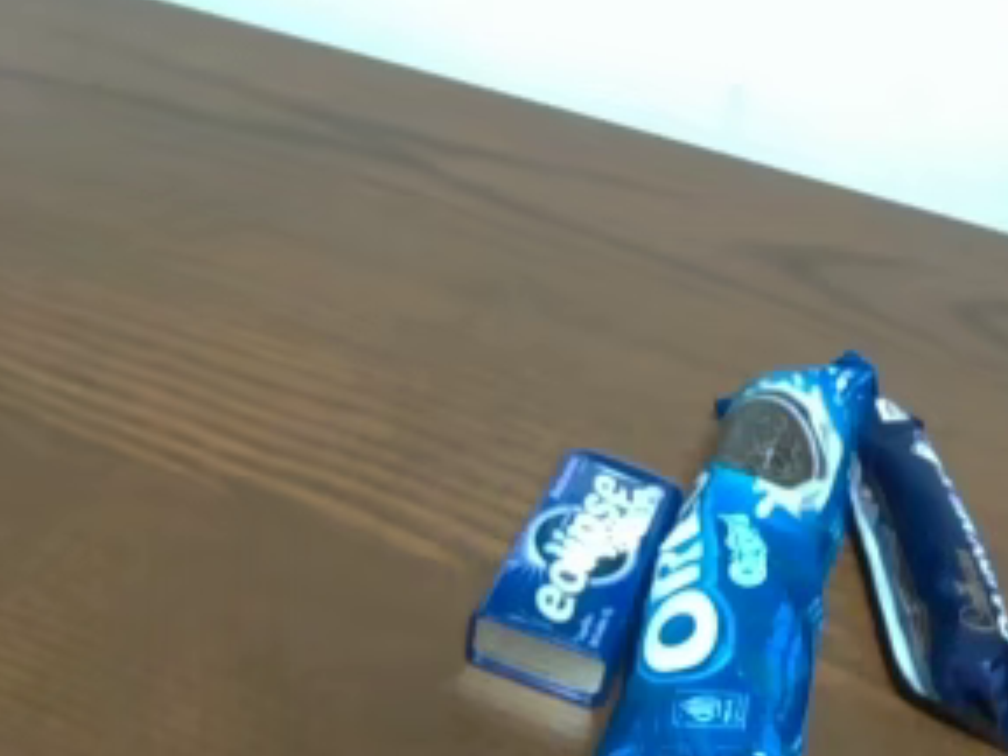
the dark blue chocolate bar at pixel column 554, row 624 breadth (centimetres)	3.7
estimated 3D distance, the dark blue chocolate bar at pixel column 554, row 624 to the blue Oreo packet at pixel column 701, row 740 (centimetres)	5.1
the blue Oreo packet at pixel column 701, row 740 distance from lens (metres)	0.262
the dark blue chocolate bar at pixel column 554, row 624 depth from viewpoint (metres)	0.292
